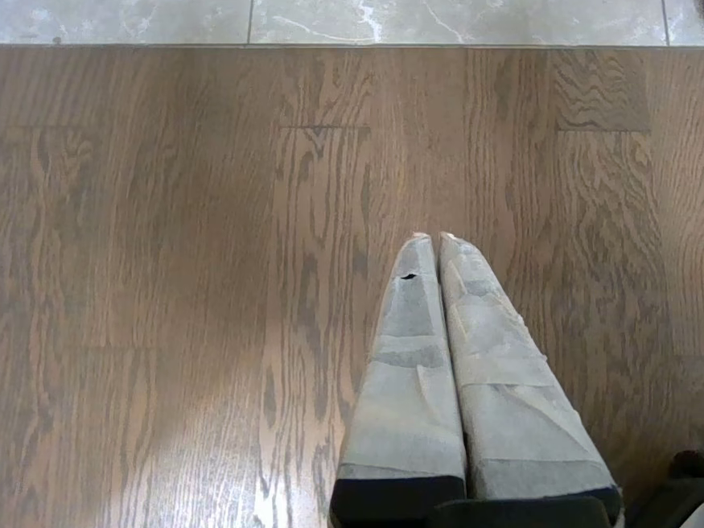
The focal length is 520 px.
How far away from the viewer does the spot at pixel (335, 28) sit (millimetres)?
788 millimetres
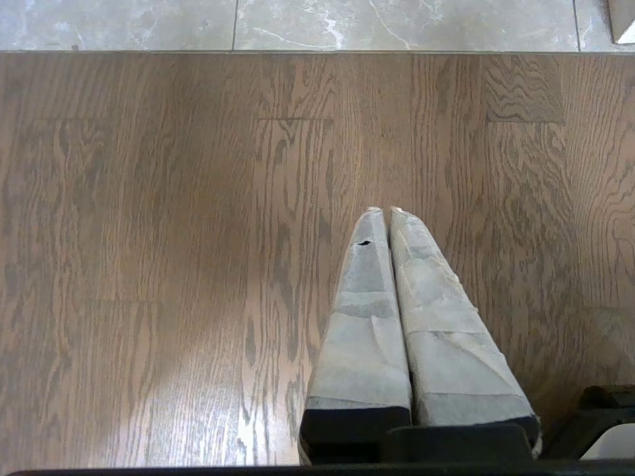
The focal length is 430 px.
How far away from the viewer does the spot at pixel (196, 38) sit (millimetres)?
797 millimetres
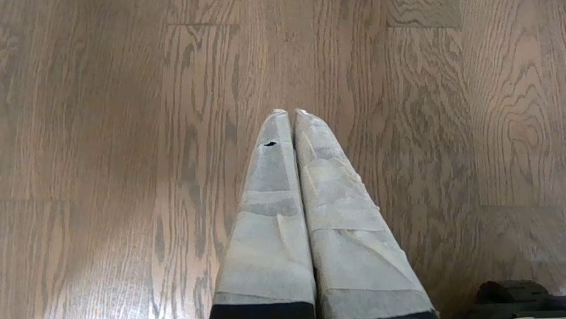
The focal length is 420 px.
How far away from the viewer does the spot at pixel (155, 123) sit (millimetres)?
682 millimetres
